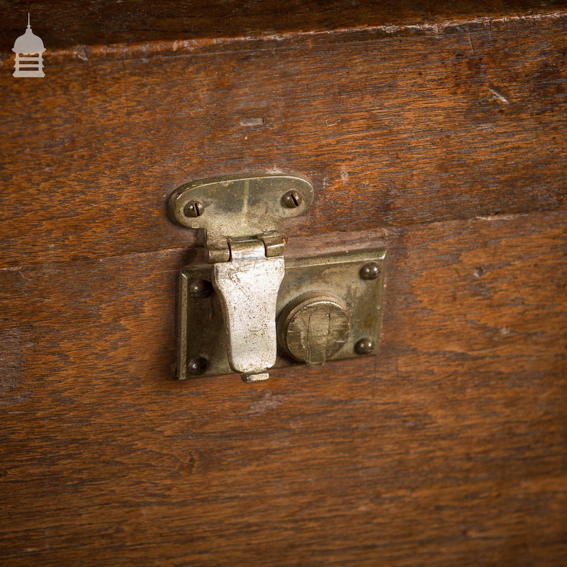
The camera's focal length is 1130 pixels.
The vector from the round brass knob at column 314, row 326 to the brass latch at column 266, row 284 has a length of 2 centimeters.
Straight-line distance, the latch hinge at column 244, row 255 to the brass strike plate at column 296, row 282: 2 centimeters.
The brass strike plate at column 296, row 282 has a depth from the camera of 29 centimeters.
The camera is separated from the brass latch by 28 centimeters.
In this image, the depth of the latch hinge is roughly 28 centimeters.
